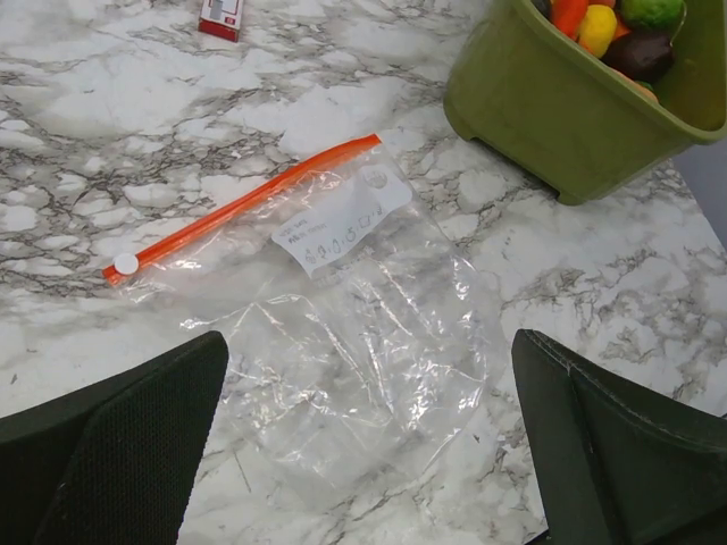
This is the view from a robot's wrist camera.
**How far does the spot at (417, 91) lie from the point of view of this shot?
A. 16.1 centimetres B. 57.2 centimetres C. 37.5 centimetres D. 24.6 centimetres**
B.

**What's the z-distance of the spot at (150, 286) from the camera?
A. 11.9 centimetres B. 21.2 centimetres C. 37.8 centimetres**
C.

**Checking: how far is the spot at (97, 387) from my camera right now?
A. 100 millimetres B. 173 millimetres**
A.

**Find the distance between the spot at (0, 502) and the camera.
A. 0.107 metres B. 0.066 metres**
B.

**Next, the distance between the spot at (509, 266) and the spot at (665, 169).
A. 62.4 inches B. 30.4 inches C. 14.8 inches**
C.

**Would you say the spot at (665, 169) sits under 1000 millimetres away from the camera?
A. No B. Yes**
B.

